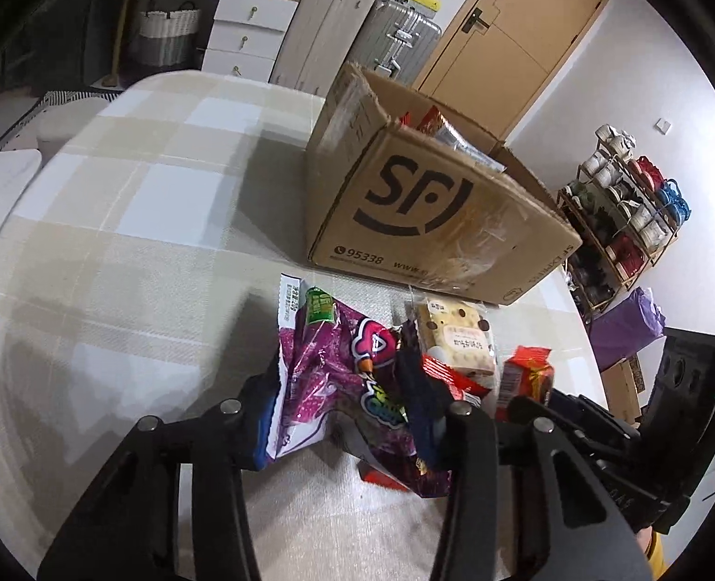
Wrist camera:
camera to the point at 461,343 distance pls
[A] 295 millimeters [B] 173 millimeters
B
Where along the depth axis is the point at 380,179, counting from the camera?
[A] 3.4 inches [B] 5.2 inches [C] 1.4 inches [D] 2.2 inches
B
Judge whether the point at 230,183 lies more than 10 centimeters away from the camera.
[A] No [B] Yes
B
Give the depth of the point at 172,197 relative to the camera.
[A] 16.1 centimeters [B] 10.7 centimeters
A
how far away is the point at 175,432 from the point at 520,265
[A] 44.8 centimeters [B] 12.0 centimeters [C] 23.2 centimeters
C
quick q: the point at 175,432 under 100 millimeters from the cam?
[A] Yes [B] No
A
